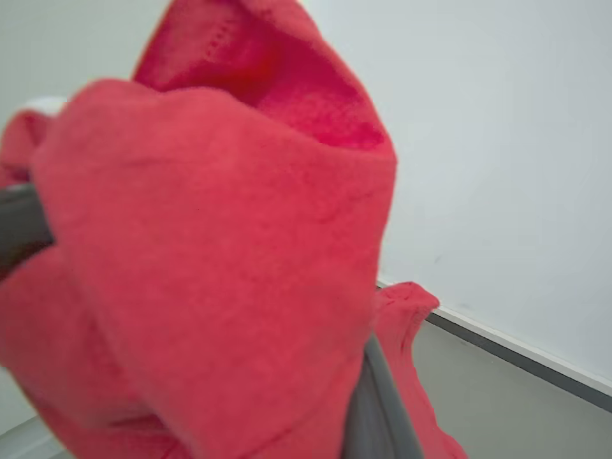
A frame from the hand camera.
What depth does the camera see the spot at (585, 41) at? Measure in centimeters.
40.7 centimeters.

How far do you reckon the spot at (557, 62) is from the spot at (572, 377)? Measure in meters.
0.583 meters.

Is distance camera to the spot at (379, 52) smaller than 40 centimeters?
No.

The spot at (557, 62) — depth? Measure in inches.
17.4 inches.

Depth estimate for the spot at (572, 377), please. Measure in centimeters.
55.4 centimeters.

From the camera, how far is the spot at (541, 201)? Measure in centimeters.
52.0 centimeters.

